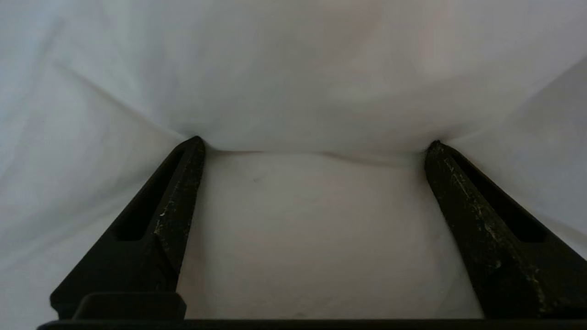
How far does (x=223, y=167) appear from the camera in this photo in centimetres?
12.1

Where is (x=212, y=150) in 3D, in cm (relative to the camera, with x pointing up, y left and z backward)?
(0.7, 3.4, -12.2)

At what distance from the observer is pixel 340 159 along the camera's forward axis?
4.72 inches

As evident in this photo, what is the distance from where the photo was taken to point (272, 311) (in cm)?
11.3

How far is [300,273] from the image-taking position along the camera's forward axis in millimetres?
116

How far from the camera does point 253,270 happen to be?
0.116 metres

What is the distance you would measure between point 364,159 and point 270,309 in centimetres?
7.0

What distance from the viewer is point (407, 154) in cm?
12.2

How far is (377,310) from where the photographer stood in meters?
0.112

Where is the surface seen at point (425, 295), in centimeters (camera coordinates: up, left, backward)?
(-4.9, -5.0, -11.2)

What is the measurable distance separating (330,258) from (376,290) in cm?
2.2

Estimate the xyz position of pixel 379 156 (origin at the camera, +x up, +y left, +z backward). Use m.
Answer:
(0.004, -0.035, -0.121)

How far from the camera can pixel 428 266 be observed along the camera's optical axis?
10.9cm

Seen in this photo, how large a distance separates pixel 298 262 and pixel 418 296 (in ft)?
0.157

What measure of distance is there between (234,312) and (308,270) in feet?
0.106

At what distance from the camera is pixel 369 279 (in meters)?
0.115
